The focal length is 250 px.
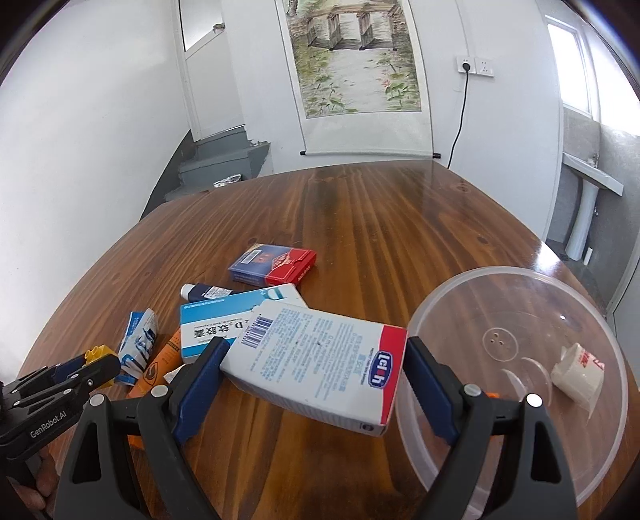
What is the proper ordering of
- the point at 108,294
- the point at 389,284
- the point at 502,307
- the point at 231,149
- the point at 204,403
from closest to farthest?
1. the point at 204,403
2. the point at 502,307
3. the point at 389,284
4. the point at 108,294
5. the point at 231,149

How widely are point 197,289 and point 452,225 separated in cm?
35.6

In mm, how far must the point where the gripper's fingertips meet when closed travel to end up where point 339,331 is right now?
29

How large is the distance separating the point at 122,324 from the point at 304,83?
4.474 ft

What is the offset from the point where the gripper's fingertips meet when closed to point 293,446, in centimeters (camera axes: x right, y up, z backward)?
(-1.6, -7.9, -0.5)

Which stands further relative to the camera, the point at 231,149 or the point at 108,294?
the point at 231,149

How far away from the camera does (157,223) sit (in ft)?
1.909

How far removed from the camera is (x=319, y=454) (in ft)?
0.419

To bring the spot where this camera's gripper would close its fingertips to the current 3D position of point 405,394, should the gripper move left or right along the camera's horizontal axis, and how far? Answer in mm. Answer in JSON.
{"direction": "right", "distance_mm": 50}

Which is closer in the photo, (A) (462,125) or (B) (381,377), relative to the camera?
(B) (381,377)

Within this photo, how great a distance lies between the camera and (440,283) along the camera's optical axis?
0.234 m

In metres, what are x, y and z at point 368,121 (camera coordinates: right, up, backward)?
(0.264, 0.752, -1.034)

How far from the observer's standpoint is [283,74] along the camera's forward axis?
1053 millimetres

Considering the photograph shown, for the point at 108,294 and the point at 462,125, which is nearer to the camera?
the point at 108,294

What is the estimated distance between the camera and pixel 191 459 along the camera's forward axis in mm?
125

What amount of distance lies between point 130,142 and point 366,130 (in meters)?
1.646

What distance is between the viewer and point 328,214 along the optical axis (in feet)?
1.329

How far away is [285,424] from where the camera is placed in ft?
0.488

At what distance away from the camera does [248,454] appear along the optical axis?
13.1cm

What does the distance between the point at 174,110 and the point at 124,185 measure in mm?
773

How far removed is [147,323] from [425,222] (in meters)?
0.390

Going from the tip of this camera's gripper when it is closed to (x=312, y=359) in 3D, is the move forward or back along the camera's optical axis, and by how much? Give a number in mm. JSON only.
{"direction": "back", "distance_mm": 34}

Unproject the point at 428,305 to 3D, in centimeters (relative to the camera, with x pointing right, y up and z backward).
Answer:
(8.6, -2.4, -17.2)

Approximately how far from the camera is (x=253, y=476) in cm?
11.7

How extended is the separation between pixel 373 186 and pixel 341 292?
0.331m

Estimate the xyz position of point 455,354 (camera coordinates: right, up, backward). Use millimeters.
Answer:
(111, -64, -166)

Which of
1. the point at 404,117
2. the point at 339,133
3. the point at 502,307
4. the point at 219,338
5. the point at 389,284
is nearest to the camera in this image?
the point at 219,338
